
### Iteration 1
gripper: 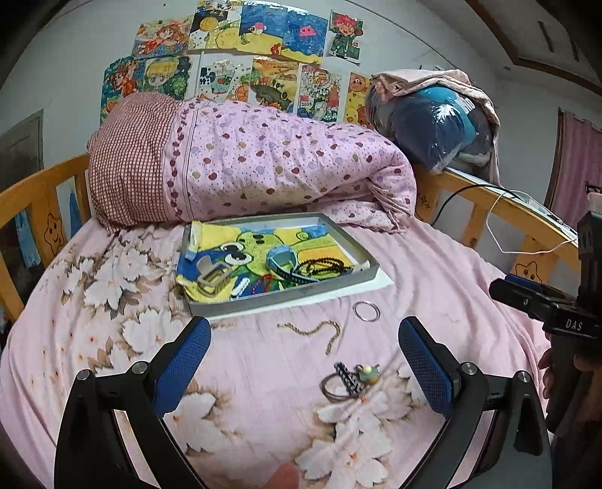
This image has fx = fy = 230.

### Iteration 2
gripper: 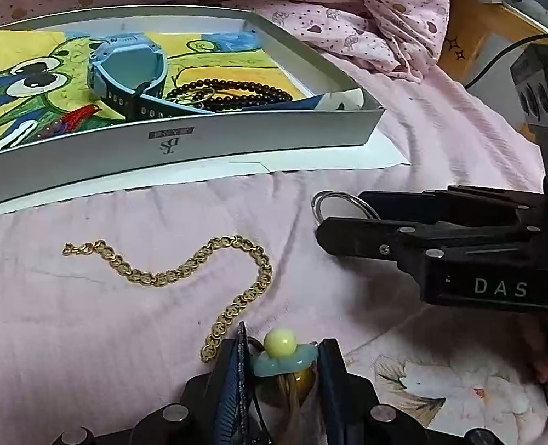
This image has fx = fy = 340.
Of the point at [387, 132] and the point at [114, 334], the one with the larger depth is the point at [387, 132].
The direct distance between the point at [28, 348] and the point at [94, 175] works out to 9.5 cm.
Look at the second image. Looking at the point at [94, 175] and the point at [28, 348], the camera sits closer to the point at [28, 348].
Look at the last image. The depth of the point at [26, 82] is 20.8 cm.
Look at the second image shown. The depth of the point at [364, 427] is 6.9 cm.
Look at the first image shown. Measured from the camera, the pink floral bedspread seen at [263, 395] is 22.5 cm away.
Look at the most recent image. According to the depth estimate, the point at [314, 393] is 10.4 cm from the camera.
